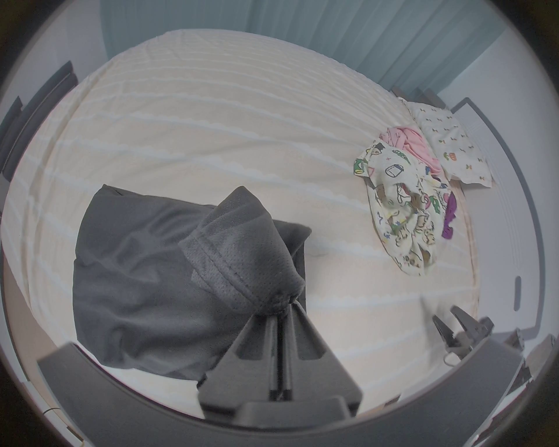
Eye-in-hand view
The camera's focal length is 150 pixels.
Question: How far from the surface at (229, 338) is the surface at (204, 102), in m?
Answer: About 0.379m

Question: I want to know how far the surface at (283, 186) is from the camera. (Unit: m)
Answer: About 0.209m

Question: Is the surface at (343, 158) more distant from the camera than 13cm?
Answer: Yes

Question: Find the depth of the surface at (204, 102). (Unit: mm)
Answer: About 222mm

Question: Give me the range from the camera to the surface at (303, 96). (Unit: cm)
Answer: About 30.6cm

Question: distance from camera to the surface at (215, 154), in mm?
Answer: About 194mm

